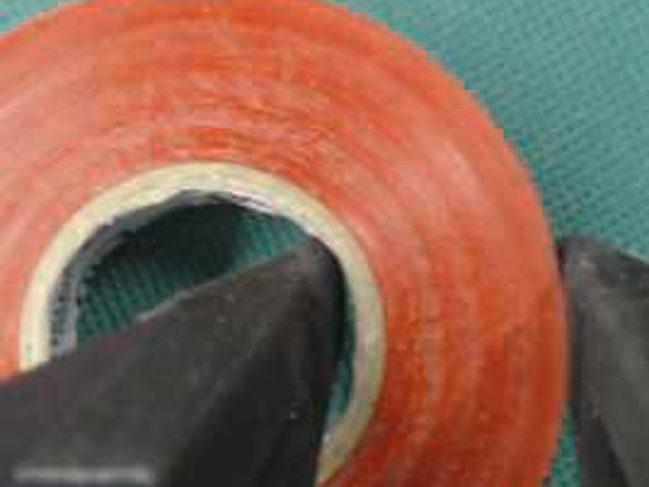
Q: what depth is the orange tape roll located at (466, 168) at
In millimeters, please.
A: 160
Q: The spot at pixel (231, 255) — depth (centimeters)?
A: 18
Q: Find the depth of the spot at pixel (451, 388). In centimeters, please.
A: 16
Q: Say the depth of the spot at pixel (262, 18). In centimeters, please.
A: 16
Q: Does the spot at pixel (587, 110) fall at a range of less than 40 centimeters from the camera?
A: yes
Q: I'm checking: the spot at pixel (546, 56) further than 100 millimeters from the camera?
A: yes
